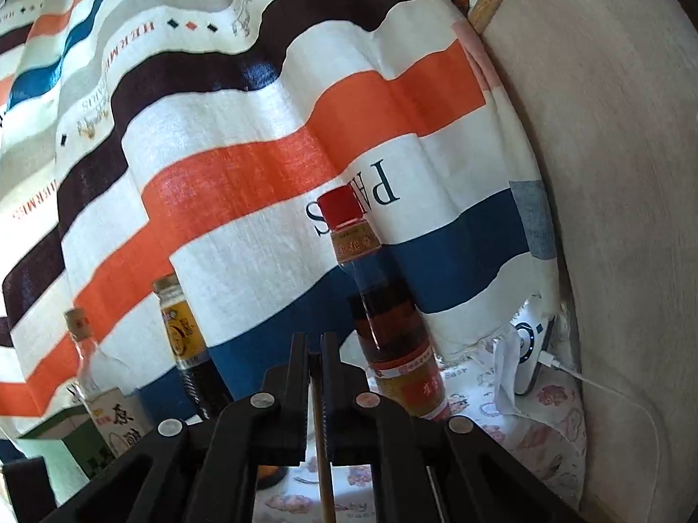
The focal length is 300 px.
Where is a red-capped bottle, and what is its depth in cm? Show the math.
Location: (396, 345)
Edges: (353, 317), (411, 294)
Size in the image = sqrt((411 - 353)^2 + (317 - 294)^2) = 62 px
True size ≈ 5.6 cm
Distance from the camera = focal length * true size / size in the image = 300 * 5.6 / 62 = 27.1 cm
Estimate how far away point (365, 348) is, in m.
0.271
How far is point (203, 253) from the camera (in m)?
0.211
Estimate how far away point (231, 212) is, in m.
0.224
